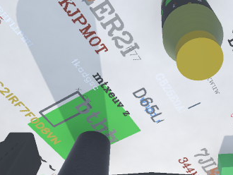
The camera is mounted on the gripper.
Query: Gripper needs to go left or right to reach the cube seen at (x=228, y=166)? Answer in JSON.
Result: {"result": "right"}
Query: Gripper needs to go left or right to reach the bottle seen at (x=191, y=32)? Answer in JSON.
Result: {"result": "right"}
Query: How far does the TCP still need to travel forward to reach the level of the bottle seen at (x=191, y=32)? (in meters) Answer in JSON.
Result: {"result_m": 0.090}
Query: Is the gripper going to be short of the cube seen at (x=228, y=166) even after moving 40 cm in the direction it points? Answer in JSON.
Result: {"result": false}
